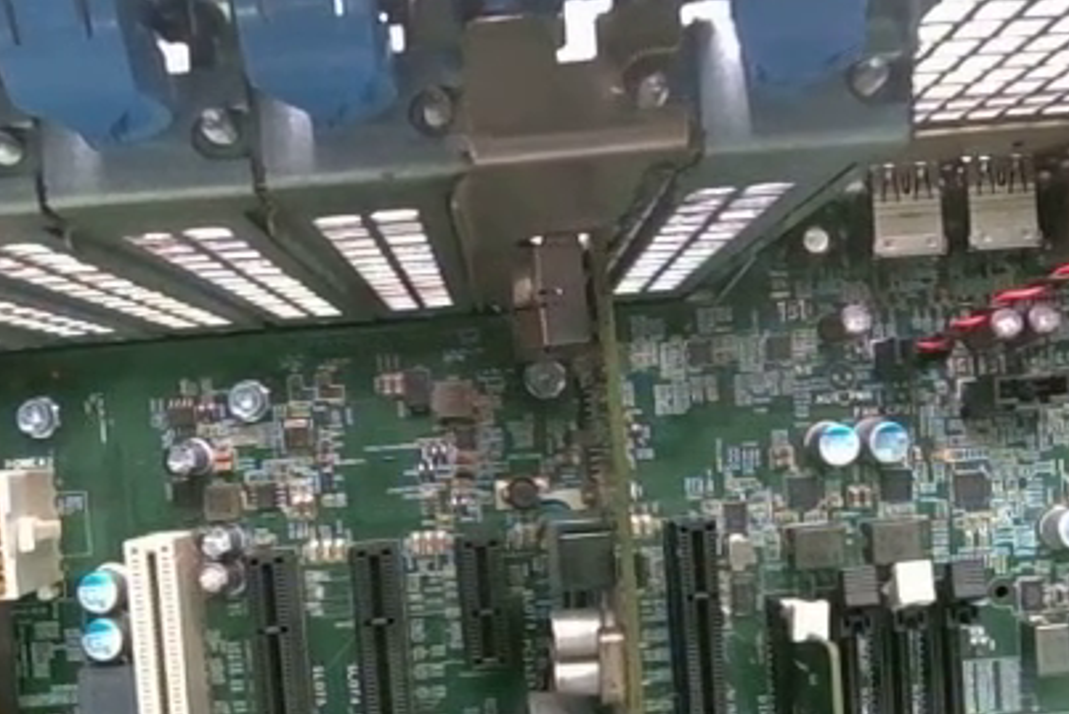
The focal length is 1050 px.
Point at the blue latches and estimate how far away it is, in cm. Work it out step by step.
Position in the image: (298, 9)
Endpoints: (238, 31), (378, 10)
Apparent size = √((378 - 238)² + (31 - 10)²) = 142 px
True size ≈ 1.1 cm
Depth = focal length × true size / apparent size = 1050 × 1.1 / 142 = 8.1 cm
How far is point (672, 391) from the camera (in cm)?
20.7
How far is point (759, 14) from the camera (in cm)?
8.7
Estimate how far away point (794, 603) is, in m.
0.191
